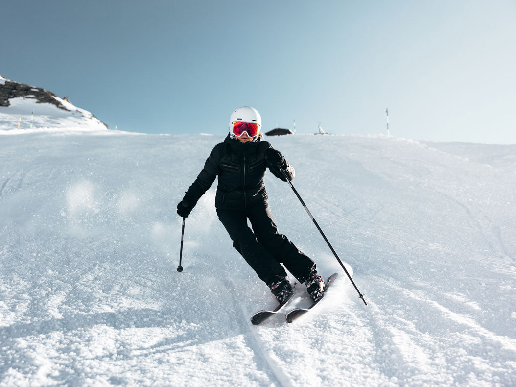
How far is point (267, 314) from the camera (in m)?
2.373
